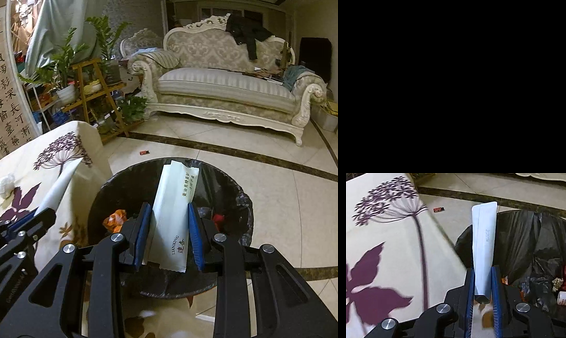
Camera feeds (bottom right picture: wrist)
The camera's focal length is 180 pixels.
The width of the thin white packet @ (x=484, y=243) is 1.5 centimetres.
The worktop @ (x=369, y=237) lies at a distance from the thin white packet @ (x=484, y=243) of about 15.2 centimetres.
